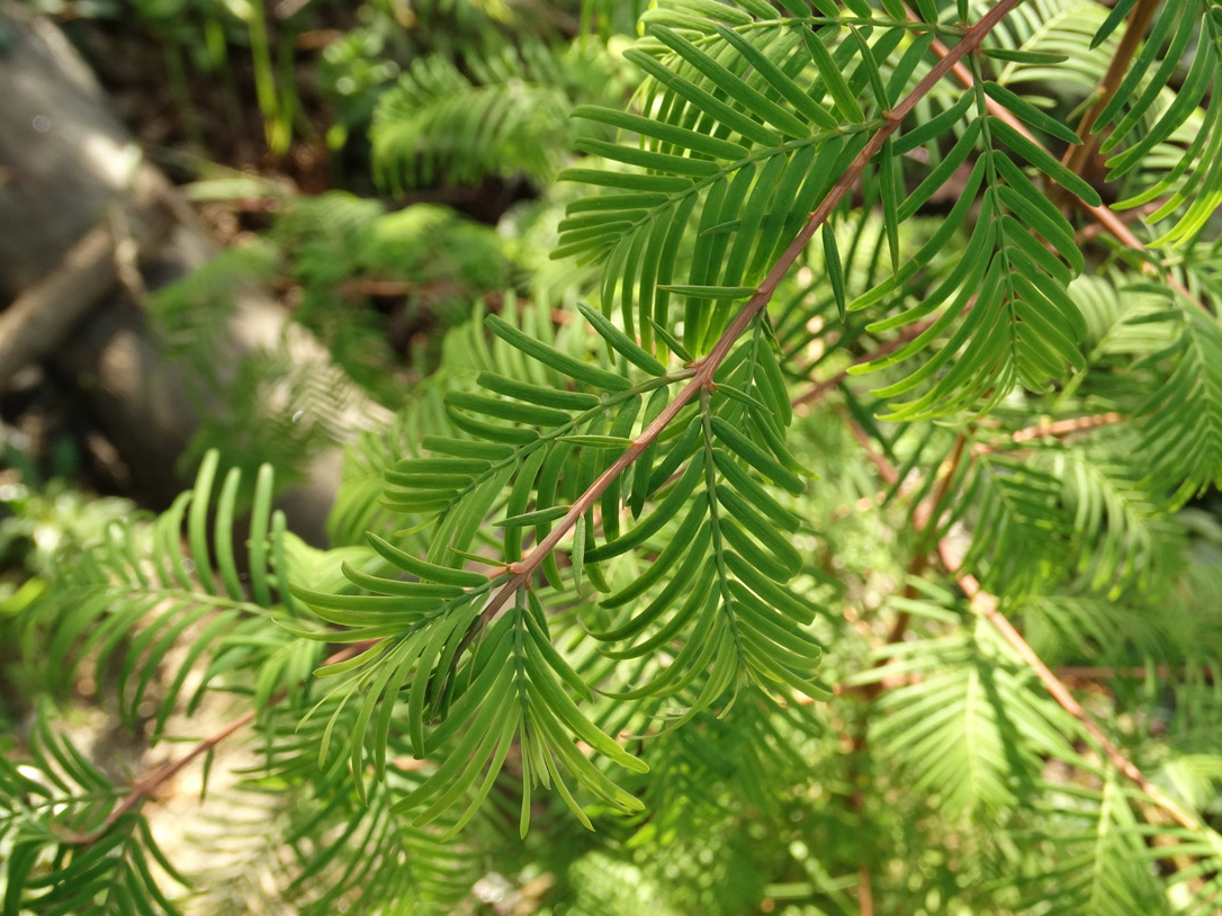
Looking at the bare wooden log at pixel [75, 198] and the conifer branch at pixel [188, 757], the one further back is the bare wooden log.
Relative to the camera, the point at [9, 473] sits at a depth of 90.9 cm.
The thin brown stem at pixel [834, 198] lies at roughly 22.1 cm from the camera.
The z-distance from the camera to the point at [430, 631] is 21.9 cm.
Seen from the camera, the point at [153, 219] lies at a depth of 87.0 cm.
